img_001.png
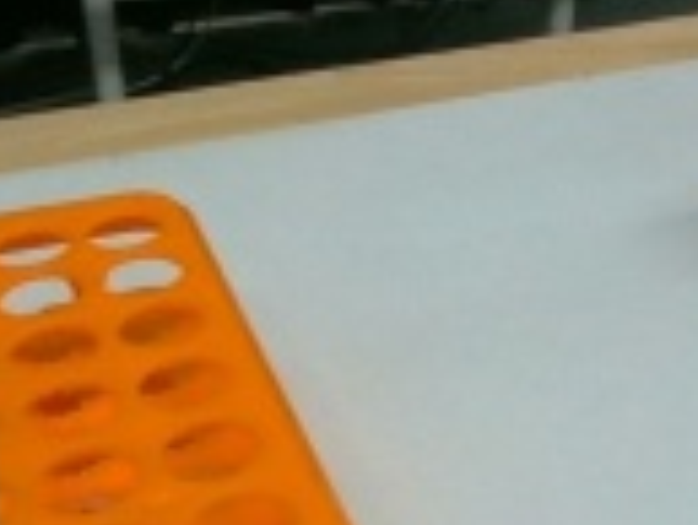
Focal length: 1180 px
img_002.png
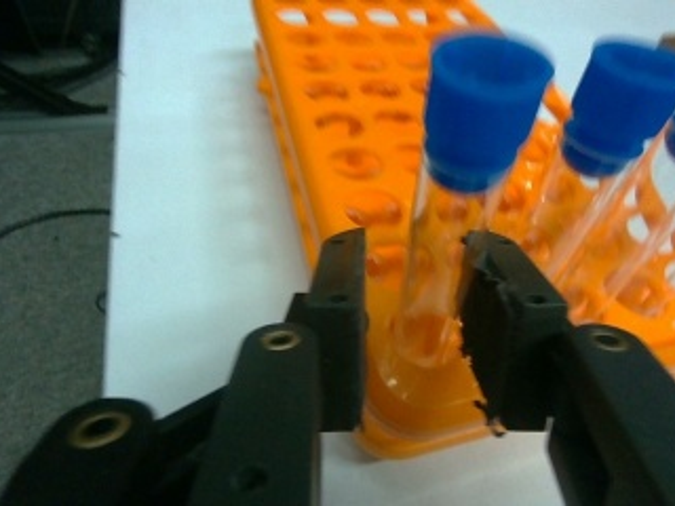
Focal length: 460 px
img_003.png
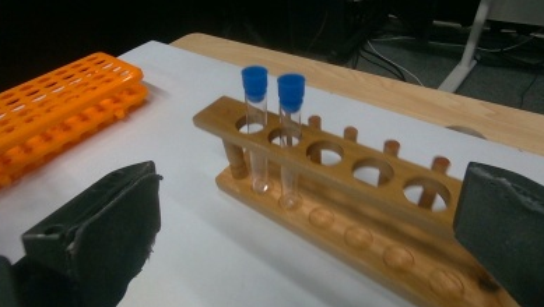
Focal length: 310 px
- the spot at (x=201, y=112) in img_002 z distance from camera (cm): 25.0
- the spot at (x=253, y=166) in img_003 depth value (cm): 24.3
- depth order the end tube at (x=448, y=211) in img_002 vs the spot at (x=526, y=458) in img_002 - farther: spot at (x=526, y=458) in img_002
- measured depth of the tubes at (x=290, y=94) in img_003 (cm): 17.3
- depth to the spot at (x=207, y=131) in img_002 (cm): 24.0
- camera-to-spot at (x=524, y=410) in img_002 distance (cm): 7.7
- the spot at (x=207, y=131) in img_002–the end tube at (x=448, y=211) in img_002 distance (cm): 20.1
